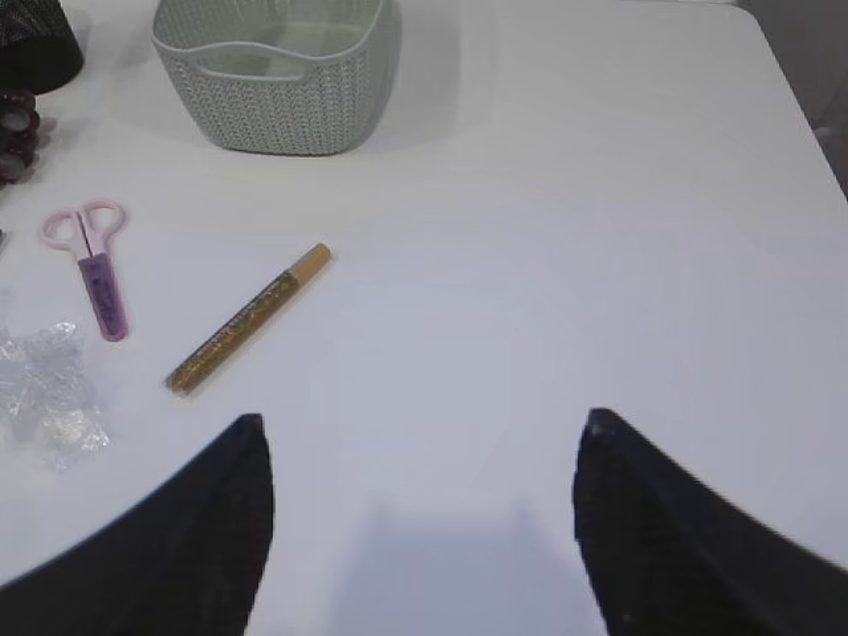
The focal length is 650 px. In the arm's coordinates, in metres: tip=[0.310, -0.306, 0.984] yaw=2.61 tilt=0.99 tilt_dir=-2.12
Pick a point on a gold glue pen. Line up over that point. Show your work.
Gold glue pen: at (248, 319)
Where the gripper would land: (399, 598)
Offset right in the picture ≈ -0.091 m
Offset up in the picture ≈ 0.153 m
Picture right, in the arm's axes = (cos(yaw), sin(yaw)) = (cos(2.61), sin(2.61)) = (-0.862, 0.507)
Picture up, in the arm's axes = (-sin(yaw), cos(yaw)) = (-0.507, -0.862)
Move = offset right × picture right + offset up × picture up = -0.091 × (-0.862, 0.507) + 0.153 × (-0.507, -0.862) = (0.001, -0.178) m
New position = tip + move = (0.310, -0.306) + (0.001, -0.178) = (0.311, -0.484) m
Length of the move = √(0.001² + (-0.178)²) = 0.178 m
Lined up to begin with (within 0.02 m)? 0.178 ≥ 0.02, so no
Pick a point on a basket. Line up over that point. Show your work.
Basket: at (278, 68)
Where the gripper would land: (399, 598)
Offset right in the picture ≈ -0.081 m
Offset up in the picture ≈ 0.303 m
Picture right, in the arm's axes = (cos(yaw), sin(yaw)) = (cos(2.61), sin(2.61)) = (-0.862, 0.507)
Picture up, in the arm's axes = (-sin(yaw), cos(yaw)) = (-0.507, -0.862)
Move = offset right × picture right + offset up × picture up = -0.081 × (-0.862, 0.507) + 0.303 × (-0.507, -0.862) = (-0.084, -0.302) m
New position = tip + move = (0.310, -0.306) + (-0.084, -0.302) = (0.226, -0.608) m
Length of the move = √((-0.084)² + (-0.302)²) = 0.313 m
Lined up to begin with (within 0.02 m)? 0.313 ≥ 0.02, so no
